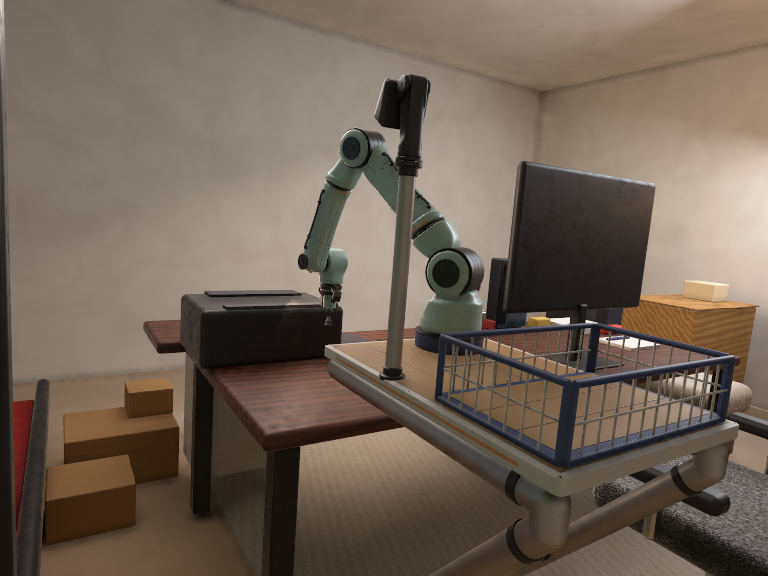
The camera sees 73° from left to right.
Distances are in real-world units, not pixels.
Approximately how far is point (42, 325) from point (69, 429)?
61.91 inches

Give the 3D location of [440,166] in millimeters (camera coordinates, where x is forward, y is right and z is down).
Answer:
(5045, 554, -1191)

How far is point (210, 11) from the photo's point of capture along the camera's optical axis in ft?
12.317

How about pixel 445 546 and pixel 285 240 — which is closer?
pixel 445 546

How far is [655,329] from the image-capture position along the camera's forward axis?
136.61 inches

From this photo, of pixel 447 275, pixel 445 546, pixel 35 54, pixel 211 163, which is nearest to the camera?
pixel 447 275

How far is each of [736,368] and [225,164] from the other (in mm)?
4046

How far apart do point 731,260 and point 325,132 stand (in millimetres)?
3425

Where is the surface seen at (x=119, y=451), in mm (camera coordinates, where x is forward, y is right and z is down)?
(2277, -1171, 724)

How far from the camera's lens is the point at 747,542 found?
1238 millimetres

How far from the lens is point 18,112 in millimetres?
3259

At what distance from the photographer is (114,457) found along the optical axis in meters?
2.208

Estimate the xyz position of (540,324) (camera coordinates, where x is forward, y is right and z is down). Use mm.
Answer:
(2838, 863, 201)

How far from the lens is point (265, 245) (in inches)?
166.79

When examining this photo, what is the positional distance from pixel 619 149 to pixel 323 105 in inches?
109.65

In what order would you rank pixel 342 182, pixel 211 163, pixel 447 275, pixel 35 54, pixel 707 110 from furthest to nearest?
1. pixel 707 110
2. pixel 211 163
3. pixel 35 54
4. pixel 342 182
5. pixel 447 275

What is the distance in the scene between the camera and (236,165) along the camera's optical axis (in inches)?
158.14

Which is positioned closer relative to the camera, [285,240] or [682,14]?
[682,14]

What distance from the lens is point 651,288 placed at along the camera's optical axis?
15.068ft

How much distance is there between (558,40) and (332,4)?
1.799 meters

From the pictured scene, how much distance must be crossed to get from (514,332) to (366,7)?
3.491 m

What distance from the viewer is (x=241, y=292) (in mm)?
1989
